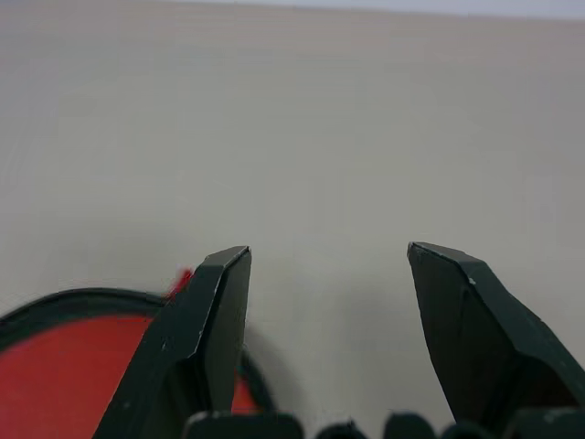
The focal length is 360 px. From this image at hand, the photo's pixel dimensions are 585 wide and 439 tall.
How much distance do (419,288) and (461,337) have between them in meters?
0.023

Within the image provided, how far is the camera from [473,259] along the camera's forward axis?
0.077 meters

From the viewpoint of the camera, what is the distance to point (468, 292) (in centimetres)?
6.9

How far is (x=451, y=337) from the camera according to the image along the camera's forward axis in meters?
0.075

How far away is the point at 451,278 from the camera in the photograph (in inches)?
2.98

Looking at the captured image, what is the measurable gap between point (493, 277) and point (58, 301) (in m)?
0.179

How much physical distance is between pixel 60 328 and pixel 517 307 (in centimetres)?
17.7

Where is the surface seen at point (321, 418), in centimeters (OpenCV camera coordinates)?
(1.2, 7.1, 12.7)

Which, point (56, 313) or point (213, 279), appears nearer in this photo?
point (213, 279)

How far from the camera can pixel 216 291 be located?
0.228ft

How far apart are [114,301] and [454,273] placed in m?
0.150

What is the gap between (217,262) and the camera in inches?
3.08

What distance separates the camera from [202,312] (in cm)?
6.5

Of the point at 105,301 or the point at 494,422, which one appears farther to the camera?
the point at 105,301

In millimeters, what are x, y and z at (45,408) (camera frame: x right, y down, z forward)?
(-97, 75, 142)

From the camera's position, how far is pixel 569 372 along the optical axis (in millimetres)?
57

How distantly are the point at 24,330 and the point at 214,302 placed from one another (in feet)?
0.478

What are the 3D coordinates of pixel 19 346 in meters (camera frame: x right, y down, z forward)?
(-0.118, 0.056, 0.157)

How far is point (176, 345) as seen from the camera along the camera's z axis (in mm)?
60

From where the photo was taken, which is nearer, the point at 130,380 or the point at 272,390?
the point at 130,380

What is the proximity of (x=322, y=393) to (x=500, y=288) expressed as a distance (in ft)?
0.280
